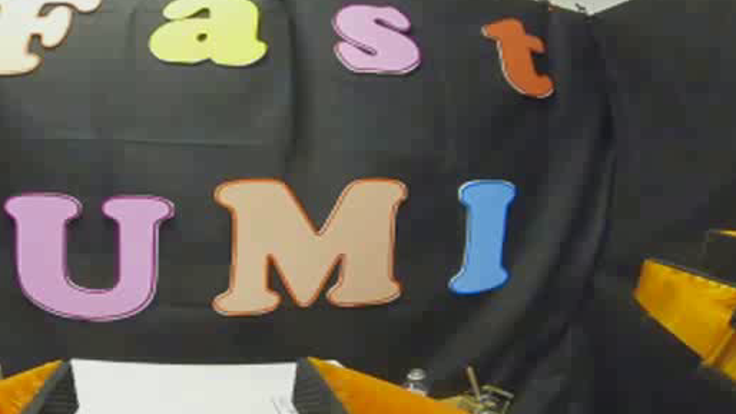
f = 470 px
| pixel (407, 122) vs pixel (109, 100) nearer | Pixel (109, 100). |
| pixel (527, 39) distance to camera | 105.0 cm. |
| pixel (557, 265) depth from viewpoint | 91.1 cm. |
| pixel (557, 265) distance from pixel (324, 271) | 50.0 cm. |
